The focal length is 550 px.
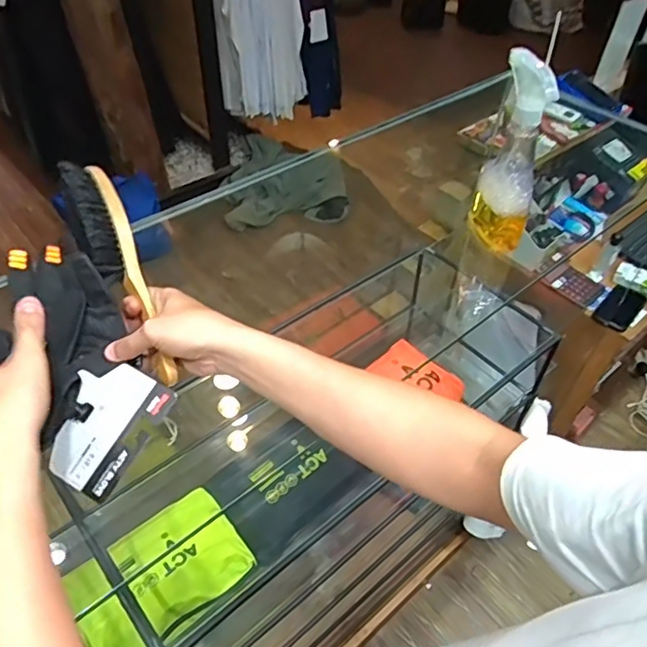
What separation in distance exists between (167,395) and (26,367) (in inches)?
4.46

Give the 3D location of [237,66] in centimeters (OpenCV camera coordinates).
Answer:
(-37.0, -111.5, 243.4)

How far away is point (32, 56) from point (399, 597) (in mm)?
2280

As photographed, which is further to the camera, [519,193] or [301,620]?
[301,620]

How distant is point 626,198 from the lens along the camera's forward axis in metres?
1.459

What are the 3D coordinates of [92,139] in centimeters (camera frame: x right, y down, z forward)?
(-97.1, -77.1, 236.8)

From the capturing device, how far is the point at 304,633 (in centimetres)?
134.9

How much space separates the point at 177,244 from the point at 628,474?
2.440 meters

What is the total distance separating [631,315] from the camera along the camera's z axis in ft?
3.910

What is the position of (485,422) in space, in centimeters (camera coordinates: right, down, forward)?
(13.5, 8.2, 45.2)

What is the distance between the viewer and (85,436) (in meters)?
0.477

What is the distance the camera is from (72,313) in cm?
52.4

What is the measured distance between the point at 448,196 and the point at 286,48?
1540mm

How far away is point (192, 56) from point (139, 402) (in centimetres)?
234.1

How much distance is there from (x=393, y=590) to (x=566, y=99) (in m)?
1.244

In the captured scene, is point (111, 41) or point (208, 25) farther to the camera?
point (208, 25)

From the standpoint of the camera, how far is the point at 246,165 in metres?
2.794

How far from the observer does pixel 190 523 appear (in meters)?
1.030

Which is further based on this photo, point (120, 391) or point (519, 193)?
point (519, 193)

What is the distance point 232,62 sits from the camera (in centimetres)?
243.0

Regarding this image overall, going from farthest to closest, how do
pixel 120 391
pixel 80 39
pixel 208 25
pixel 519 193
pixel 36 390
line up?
pixel 208 25 > pixel 80 39 > pixel 519 193 > pixel 120 391 > pixel 36 390

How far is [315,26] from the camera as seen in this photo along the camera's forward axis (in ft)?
8.023

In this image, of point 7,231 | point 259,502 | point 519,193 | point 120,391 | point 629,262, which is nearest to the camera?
point 120,391
